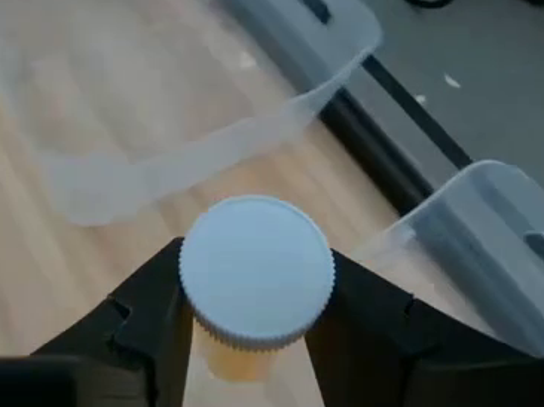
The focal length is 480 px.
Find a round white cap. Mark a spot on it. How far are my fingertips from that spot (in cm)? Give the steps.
Where the fingertips would meet: pixel (254, 256), depth ~ 10.9 cm
Round white cap: pixel (256, 277), depth ~ 7.6 cm
Forward = object depth - fingertip depth = 7.6 - 10.9 = -3.3 cm
Right of the fingertips ~ -0.3 cm
Down from the fingertips ~ -0.2 cm
Total distance = sqrt(forward**2 + right**2 + down**2) = sqrt((-3.3)**2 + (-0.3)**2 + (-0.2)**2) = 3.3 cm
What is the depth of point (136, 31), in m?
0.339
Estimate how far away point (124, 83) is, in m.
0.313
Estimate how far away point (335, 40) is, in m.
0.287
